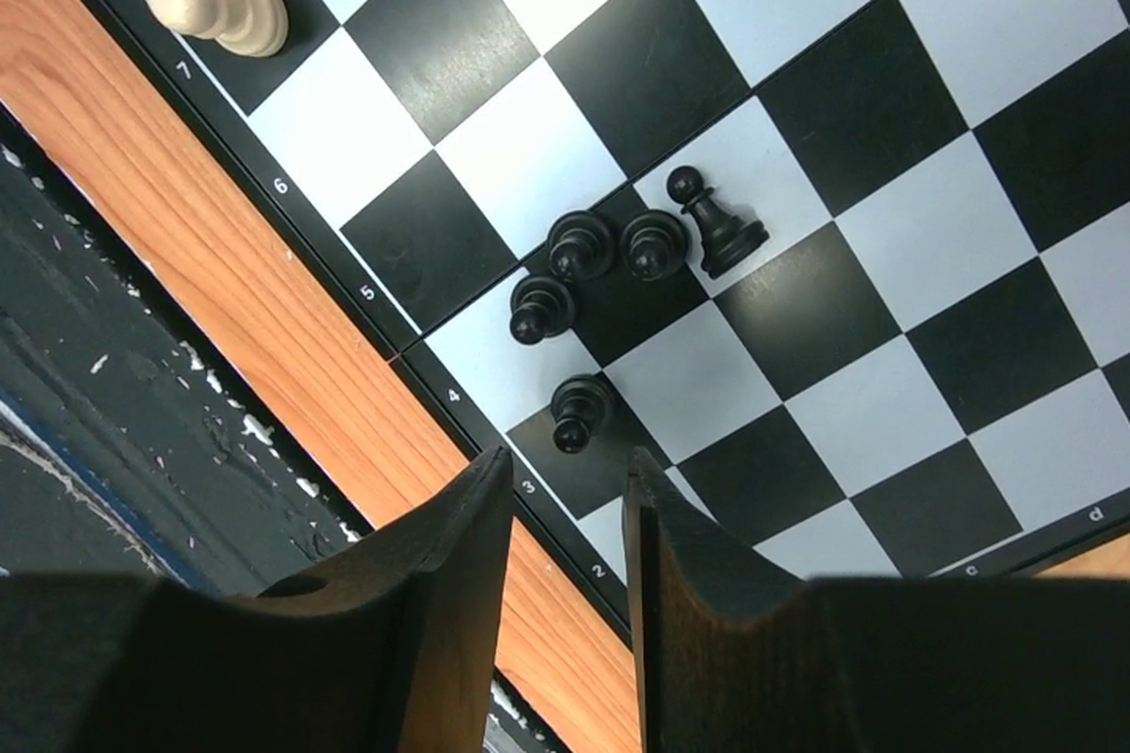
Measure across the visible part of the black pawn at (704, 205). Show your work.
Physical size ~ 2.4 cm
Opposite edges: (678, 168), (742, 260)
Size in pixels = sqrt((742 - 678)**2 + (260 - 168)**2) = 112 px
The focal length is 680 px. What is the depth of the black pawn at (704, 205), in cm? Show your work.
Depth = focal length * physical size / size in pixels = 680 * 2.4 / 112 = 14.6 cm
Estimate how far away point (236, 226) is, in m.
0.181
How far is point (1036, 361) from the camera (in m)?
0.153
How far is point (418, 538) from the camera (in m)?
0.091
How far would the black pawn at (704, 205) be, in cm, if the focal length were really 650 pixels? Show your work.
Depth = focal length * physical size / size in pixels = 650 * 2.4 / 112 = 13.9 cm
